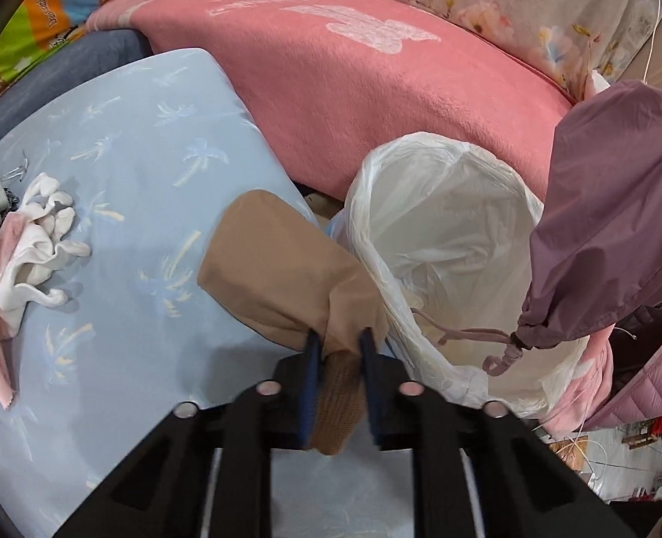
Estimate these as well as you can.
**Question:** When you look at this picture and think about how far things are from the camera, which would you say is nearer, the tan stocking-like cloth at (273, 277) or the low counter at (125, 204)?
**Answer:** Checking the tan stocking-like cloth at (273, 277) against the low counter at (125, 204), the one with less depth is the tan stocking-like cloth.

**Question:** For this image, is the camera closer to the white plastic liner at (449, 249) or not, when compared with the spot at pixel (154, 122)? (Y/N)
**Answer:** N

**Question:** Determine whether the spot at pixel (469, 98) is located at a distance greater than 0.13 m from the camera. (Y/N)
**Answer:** Y

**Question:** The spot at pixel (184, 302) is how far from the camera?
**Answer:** The spot at pixel (184, 302) sits 13.7 cm from the camera.

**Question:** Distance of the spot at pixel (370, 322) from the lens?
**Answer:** The spot at pixel (370, 322) appears at a camera distance of 12.5 cm.

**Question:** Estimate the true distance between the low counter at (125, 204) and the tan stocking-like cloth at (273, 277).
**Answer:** Measured point to point, the low counter at (125, 204) and the tan stocking-like cloth at (273, 277) are 13.0 cm apart.

